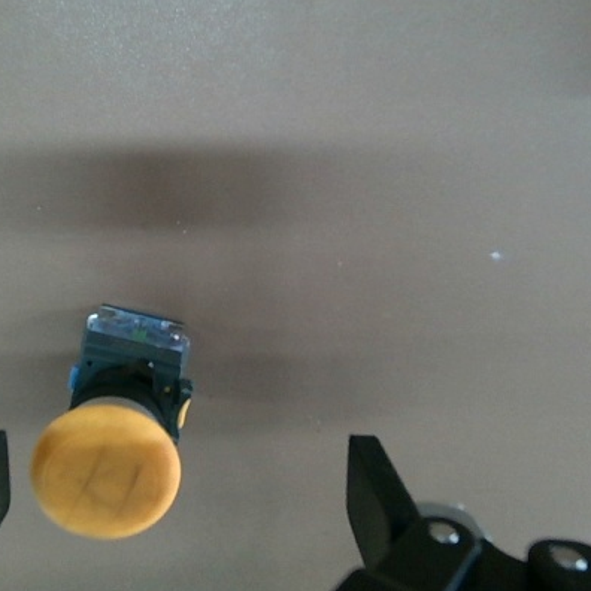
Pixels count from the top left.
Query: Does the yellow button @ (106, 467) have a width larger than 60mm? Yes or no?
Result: no
